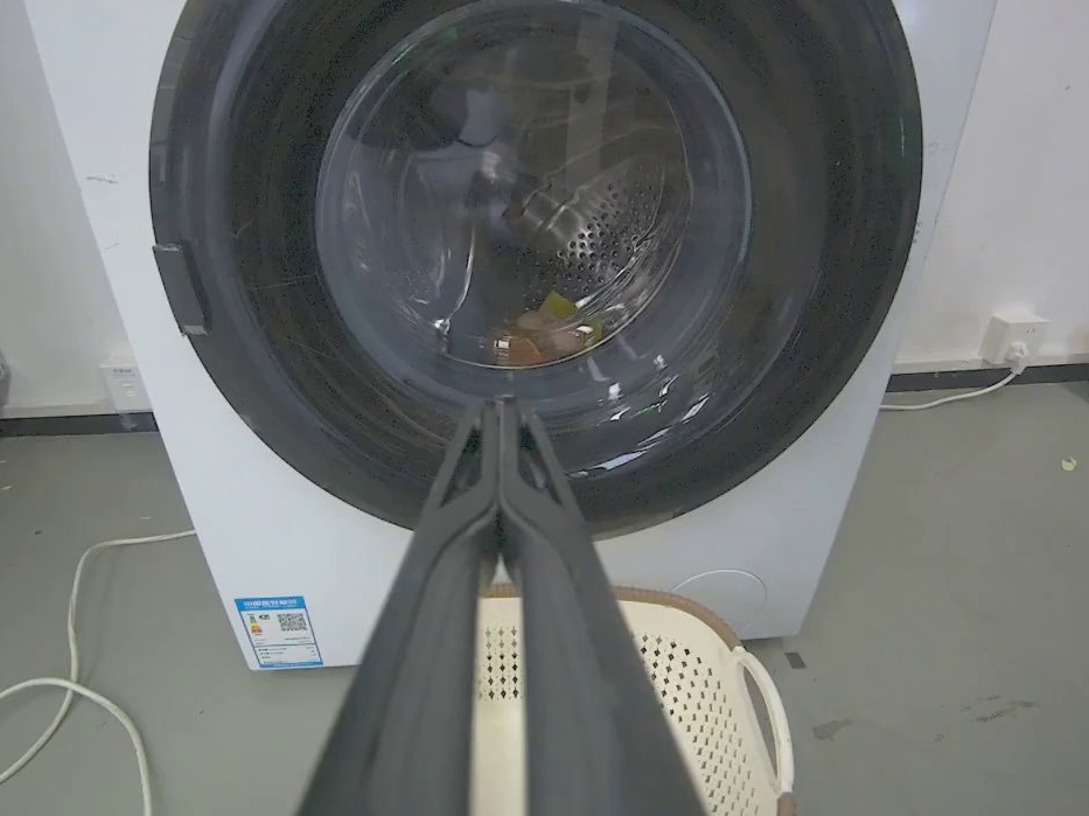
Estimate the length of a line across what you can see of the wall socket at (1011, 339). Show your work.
Physical size ≈ 10.8 cm
Edges: (983, 339), (1042, 339)
Size in the image = 1042 - 983 = 59 px
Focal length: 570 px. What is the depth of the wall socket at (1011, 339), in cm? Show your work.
Distance from the camera = focal length × physical size / size in the image = 570 × 10.8 / 59 = 104.3 cm
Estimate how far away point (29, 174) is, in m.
0.86
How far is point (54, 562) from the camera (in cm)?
79.9
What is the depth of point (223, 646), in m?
0.67
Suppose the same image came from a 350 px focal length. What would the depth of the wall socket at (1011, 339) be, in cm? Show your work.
Distance from the camera = focal length × physical size / size in the image = 350 × 10.8 / 59 = 64.1 cm
